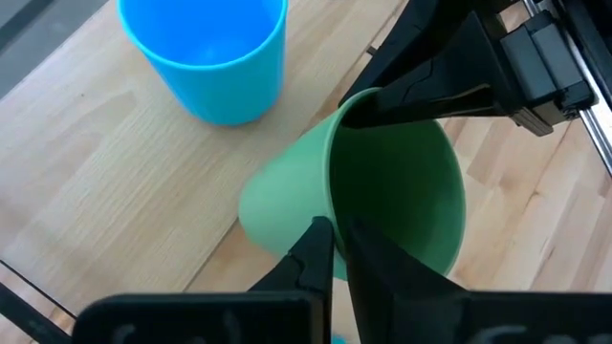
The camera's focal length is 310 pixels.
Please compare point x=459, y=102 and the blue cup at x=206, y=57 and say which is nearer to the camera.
point x=459, y=102
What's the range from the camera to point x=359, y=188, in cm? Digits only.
19.5
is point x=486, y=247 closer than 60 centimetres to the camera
yep
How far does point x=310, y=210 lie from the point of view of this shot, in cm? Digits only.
12.2
